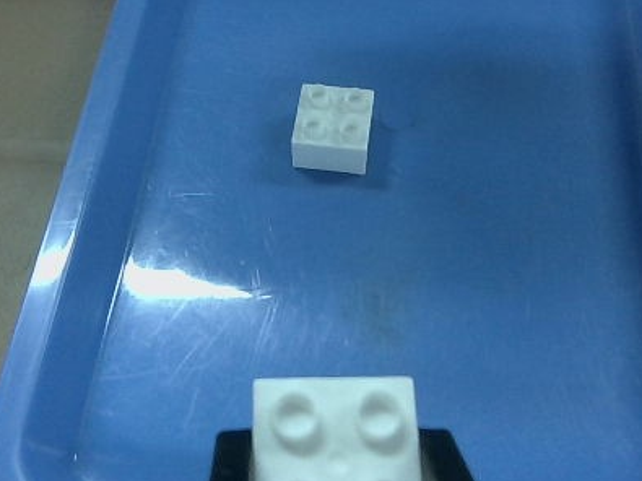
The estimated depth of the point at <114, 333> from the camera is 0.297 m.
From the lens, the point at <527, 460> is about 0.273 m away.
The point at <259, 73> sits 0.356 m from the camera.
